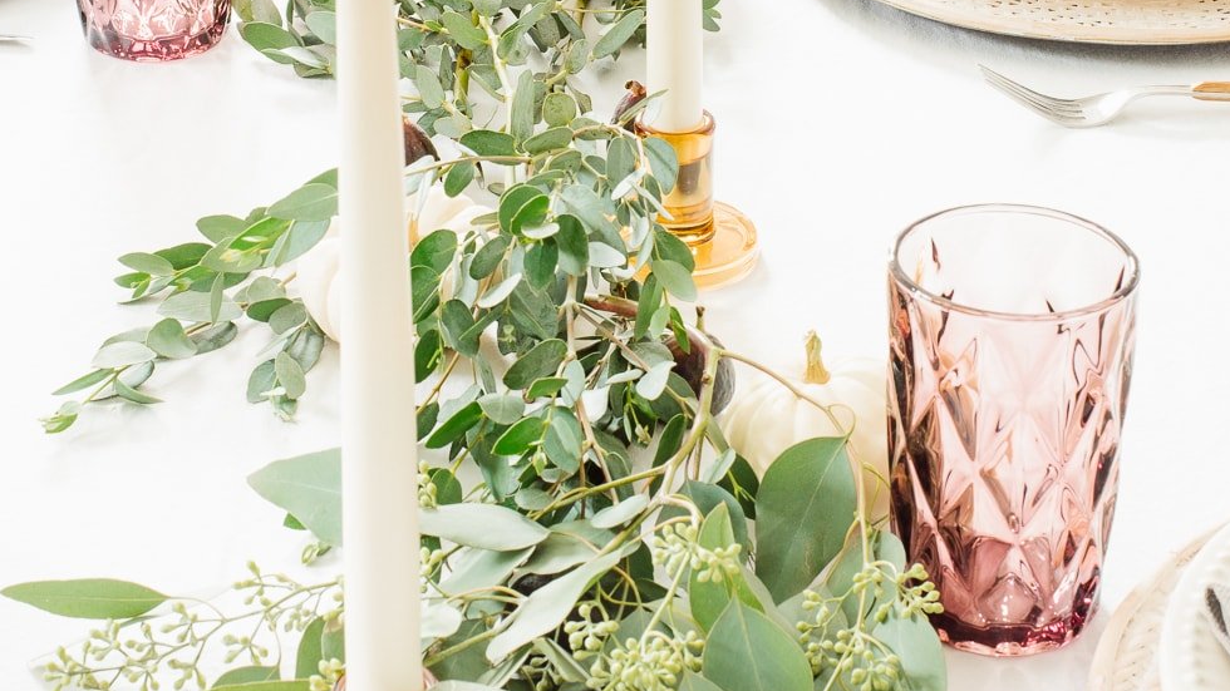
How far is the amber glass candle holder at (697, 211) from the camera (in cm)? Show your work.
Edge pixels: (643, 122), (708, 289)
Actual span ≈ 6.6 cm
Span in the image = √((708 − 643)² + (289 − 122)²) = 179 px
Focal length ≈ 2330 px
Distance = focal length × actual span / span in the image = 2330 × 6.6 / 179 = 85.9 cm
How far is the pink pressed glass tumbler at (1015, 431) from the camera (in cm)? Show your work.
Edge pixels: (1007, 205), (1007, 656)
Actual span ≈ 12.6 cm
Span in the image = 656 − 205 = 451 px
Distance = focal length × actual span / span in the image = 2330 × 12.6 / 451 = 65.1 cm
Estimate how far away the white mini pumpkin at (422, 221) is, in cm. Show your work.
Edge pixels: (318, 327), (466, 194)
Actual span ≈ 6.9 cm
Span in the image = √((466 − 318)² + (327 − 194)²) = 199 px
Distance = focal length × actual span / span in the image = 2330 × 6.9 / 199 = 80.8 cm
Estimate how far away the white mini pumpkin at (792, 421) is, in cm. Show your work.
Edge pixels: (810, 330), (878, 523)
Actual span ≈ 6.2 cm
Span in the image = √((878 − 810)² + (523 − 330)²) = 205 px
Distance = focal length × actual span / span in the image = 2330 × 6.2 / 205 = 70.5 cm
